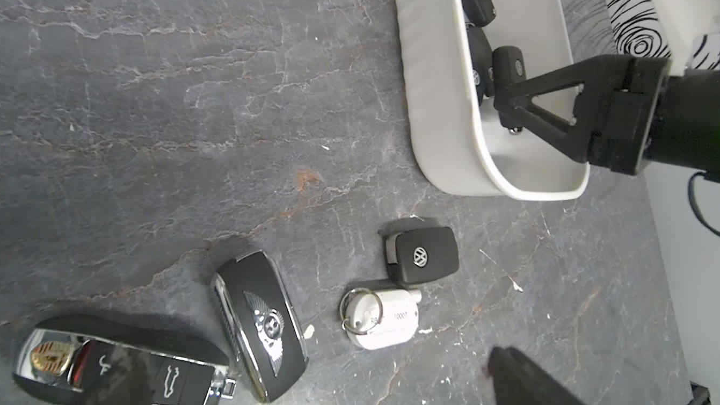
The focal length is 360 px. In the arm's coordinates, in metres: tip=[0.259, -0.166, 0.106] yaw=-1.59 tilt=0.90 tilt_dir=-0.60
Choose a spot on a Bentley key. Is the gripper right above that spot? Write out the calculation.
Bentley key: pixel (259, 325)
Spot straight below the gripper: (202, 314)
Gap right in the image ≈ 0.021 m
Gap up in the image ≈ -0.004 m
Image right, in the arm's axes = (cos(yaw), sin(yaw)) = (cos(-1.59), sin(-1.59)) = (-0.019, -1.000)
Image up, in the arm's axes = (-sin(yaw), cos(yaw)) = (1.000, -0.019)
Move = gap right × image right + gap up × image up = 0.021 × (-0.019, -1.000) + (-0.004) × (1.000, -0.019) = (-0.004, -0.021) m
New position = tip + move = (0.259, -0.166) + (-0.004, -0.021) = (0.255, -0.187) m
Distance to move = √((-0.004)² + (-0.021)²) = 0.021 m
Lined up (within 0.02 m)? 0.021 ≥ 0.02, so no
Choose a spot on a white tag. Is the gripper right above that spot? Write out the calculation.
White tag: pixel (382, 319)
Spot straight below the gripper: (202, 314)
Gap right in the image ≈ 0.105 m
Gap up in the image ≈ -0.009 m
Image right, in the arm's axes = (cos(yaw), sin(yaw)) = (cos(-1.59), sin(-1.59)) = (-0.019, -1.000)
Image up, in the arm's axes = (-sin(yaw), cos(yaw)) = (1.000, -0.019)
Move = gap right × image right + gap up × image up = 0.105 × (-0.019, -1.000) + (-0.009) × (1.000, -0.019) = (-0.011, -0.105) m
New position = tip + move = (0.259, -0.166) + (-0.011, -0.105) = (0.248, -0.271) m
Distance to move = √((-0.011)² + (-0.105)²) = 0.106 m
Lined up (within 0.02 m)? 0.106 ≥ 0.02, so no
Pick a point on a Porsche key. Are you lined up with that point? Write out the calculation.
Porsche key: pixel (120, 370)
Spot straight below the gripper: (202, 314)
Gap right in the image ≈ -0.045 m
Gap up in the image ≈ 0.002 m
Image right, in the arm's axes = (cos(yaw), sin(yaw)) = (cos(-1.59), sin(-1.59)) = (-0.019, -1.000)
Image up, in the arm's axes = (-sin(yaw), cos(yaw)) = (1.000, -0.019)
Move = gap right × image right + gap up × image up = -0.045 × (-0.019, -1.000) + 0.002 × (1.000, -0.019) = (0.003, 0.045) m
New position = tip + move = (0.259, -0.166) + (0.003, 0.045) = (0.262, -0.121) m
Distance to move = √(0.003² + 0.045²) = 0.045 m
Lined up (within 0.02 m)? 0.045 ≥ 0.02, so no
